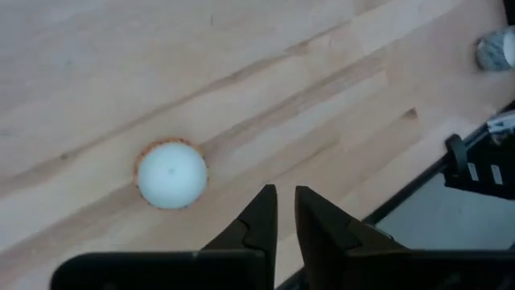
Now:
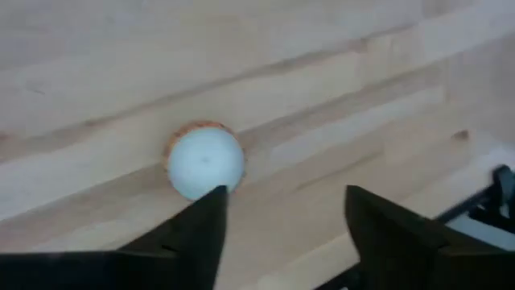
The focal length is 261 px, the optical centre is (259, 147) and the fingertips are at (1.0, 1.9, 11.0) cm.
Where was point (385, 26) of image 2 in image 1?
[320, 28]
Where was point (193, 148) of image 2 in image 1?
[157, 164]
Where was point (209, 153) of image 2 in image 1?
[172, 166]
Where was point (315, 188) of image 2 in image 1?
[279, 182]
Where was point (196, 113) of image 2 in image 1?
[158, 132]
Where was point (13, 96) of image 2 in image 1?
out of view
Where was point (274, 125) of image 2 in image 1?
[233, 131]
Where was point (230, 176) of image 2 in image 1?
[194, 183]
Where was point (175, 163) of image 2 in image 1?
[144, 179]
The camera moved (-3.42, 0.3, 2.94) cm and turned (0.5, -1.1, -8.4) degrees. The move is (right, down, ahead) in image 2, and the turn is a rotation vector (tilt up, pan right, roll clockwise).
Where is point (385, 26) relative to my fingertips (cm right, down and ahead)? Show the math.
Same point in image 1: (320, 28)
Lens distortion: small
Corrected for the turn = (320, 28) rotated by (-0.5, 1.1, 8.4) degrees = (342, 41)
Disparity in x = 342 − 385 = -43 px
Pixels from centre = 342 − 259 = 83 px
Depth = (focal length × move right − pixels from centre × move ahead) ÷ disparity = (261 × (-3.42) − 83 × 2.94) ÷ (-43) = (-892.62 − 244.02) ÷ (-43) = -1136.64 ÷ (-43) = 26.4 cm
Right of the camera ≈ 12.9 cm
Down from the camera ≈ -12.4 cm
From the fingertips = (right, down, depth) − fingertips = (12.9, -12.4, 26.4) − (1.0, 1.9, 11.0) = (11.9, -14.3, 15.4) cm
Would closing now pinch that exact spot? no
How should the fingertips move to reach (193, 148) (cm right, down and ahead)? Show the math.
Same point in image 1: (157, 164)
Lens distortion: small
Corrected for the turn = (157, 164) rotated by (-0.5, 1.1, 8.4) degrees = (161, 152)
Disparity in x = 161 − 193 = -32 px
Pixels from centre = 161 − 259 = -98 px
Depth = (focal length × move right − pixels from centre × move ahead) ÷ disparity = (261 × (-3.42) − (-98) × 2.94) ÷ (-32) = (-892.62 − (-288.12)) ÷ (-32) = -604.5 ÷ (-32) = 18.9 cm
Right of the camera = (x − centre x) × depth ÷ focal length = (193 − 259) × 18.9 ÷ 261 = -4.8 cm
Down from the camera = (y − centre y) × depth ÷ focal length = (148 − 147) × 18.9 ÷ 261 = 0.1 cm
From the fingertips = (right, down, depth) − fingertips = (-4.8, 0.1, 18.9) − (1.0, 1.9, 11.0) = (-5.8, -1.8, 7.9) cm
Would closing now pinch that exact spot? no
